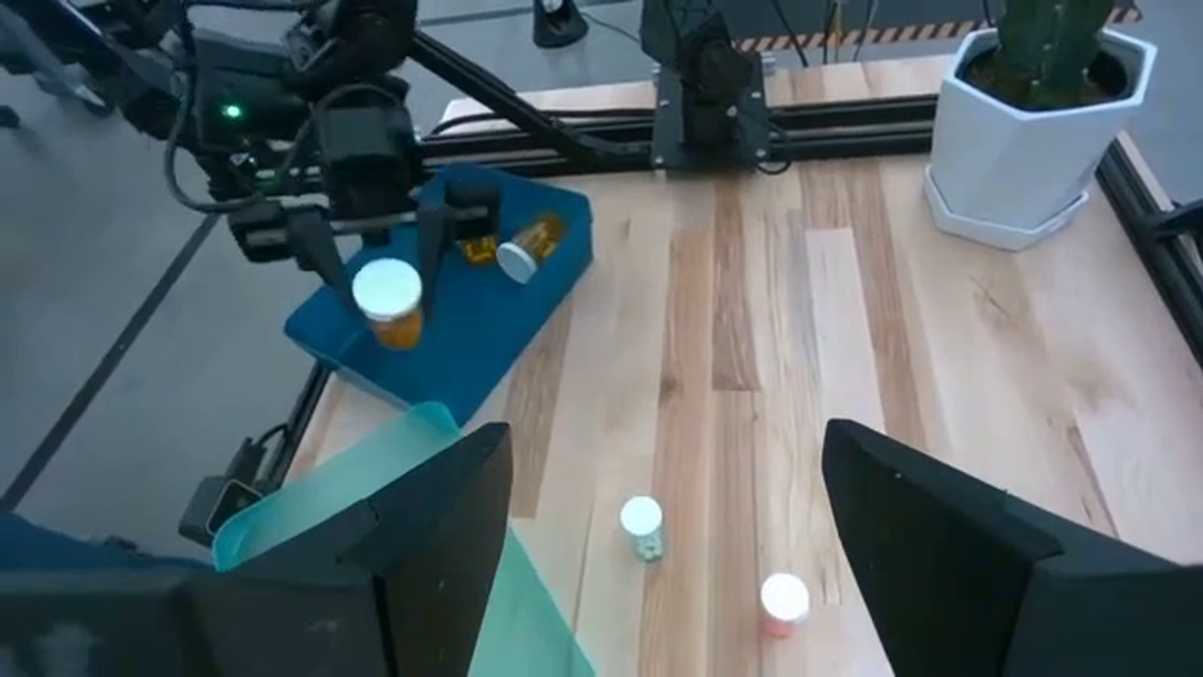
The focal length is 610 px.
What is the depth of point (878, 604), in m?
0.086
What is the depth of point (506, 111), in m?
0.665
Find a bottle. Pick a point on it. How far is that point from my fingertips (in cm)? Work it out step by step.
Where the fingertips would meet: pixel (666, 443), depth ≈ 10.9 cm
Bottle: pixel (386, 284), depth ≈ 42.6 cm
Forward = object depth - fingertip depth = 42.6 - 10.9 = 31.7 cm
Right of the fingertips ≈ -16.6 cm
Down from the fingertips ≈ -5.7 cm
Total distance = sqrt(forward^2 + right^2 + down^2) = sqrt(31.7^2 + (-16.6)^2 + (-5.7)^2) = 36.2 cm
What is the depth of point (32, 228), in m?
2.455
